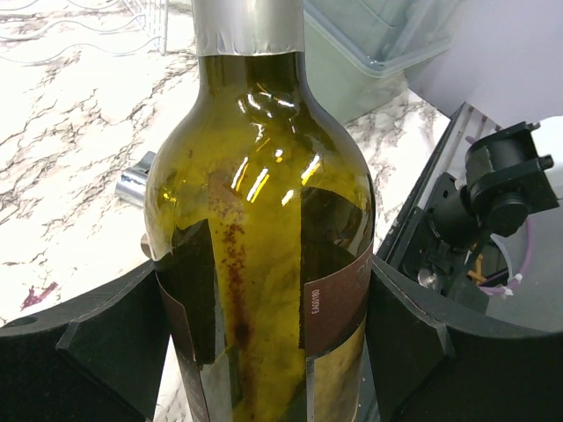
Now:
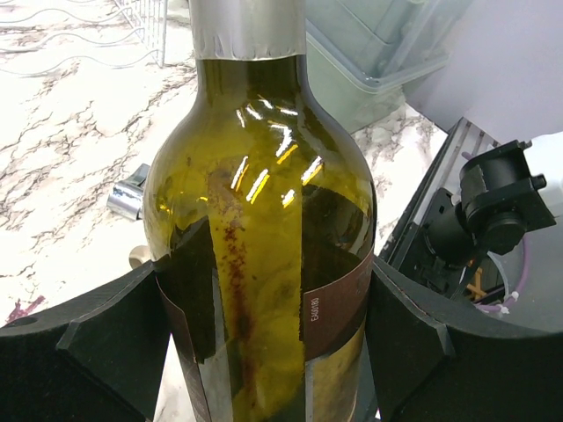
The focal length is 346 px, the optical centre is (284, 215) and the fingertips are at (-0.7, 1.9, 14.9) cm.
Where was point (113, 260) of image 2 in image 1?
[123, 247]
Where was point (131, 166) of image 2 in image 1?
[137, 154]
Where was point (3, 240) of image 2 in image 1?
[14, 228]
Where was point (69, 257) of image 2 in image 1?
[79, 244]
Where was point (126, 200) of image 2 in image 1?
[134, 187]
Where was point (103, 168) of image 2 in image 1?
[109, 156]
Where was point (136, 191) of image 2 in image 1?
[144, 178]
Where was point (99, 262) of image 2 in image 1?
[110, 249]
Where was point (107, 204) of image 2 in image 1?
[115, 191]
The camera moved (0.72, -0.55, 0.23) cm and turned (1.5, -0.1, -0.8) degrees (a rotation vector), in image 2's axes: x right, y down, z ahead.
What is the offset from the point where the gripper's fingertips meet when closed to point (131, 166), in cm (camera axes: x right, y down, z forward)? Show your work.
In image 1: (137, 154)
Lens distortion: small
Without the rotation = (137, 154) rotated by (-1.5, 0.1, 0.8) degrees = (139, 161)
Shift in x = 139 - 131 = 8 px, too small to triangulate
Depth by eye ≈ 35.1 cm
Right of the camera = (x - centre x) × depth / focal length = (131 - 284) × 35.1 / 346 = -15.5 cm
Down from the camera = (y - centre y) × depth / focal length = (166 - 215) × 35.1 / 346 = -5.0 cm
From the fingertips = (right, down, depth) - fingertips = (-15.5, -5.0, 35.1) - (-0.7, 1.9, 14.9) = (-14.8, -6.9, 20.2) cm
Would closing now pinch that exact spot? no
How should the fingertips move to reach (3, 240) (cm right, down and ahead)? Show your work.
In image 1: (14, 228)
Lens distortion: small
Without the rotation = (14, 228) rotated by (-1.5, 0.1, 0.8) degrees = (14, 233)
Shift in x = 14 - 3 = 11 px
Pixels from centre = 14 - 284 = -270 px
Depth = (focal length × move right - pixels from centre × move ahead) / shift = (346 × 0.72 - (-270) × 0.23) / 11 = (249.12 - (-62.1)) / 11 = 311.22 / 11 = 28.3 cm
Right of the camera ≈ -23.4 cm
Down from the camera ≈ 2.1 cm
From the fingertips = (right, down, depth) - fingertips = (-23.4, 2.1, 28.3) - (-0.7, 1.9, 14.9) = (-22.7, 0.2, 13.4) cm
Would closing now pinch that exact spot? no
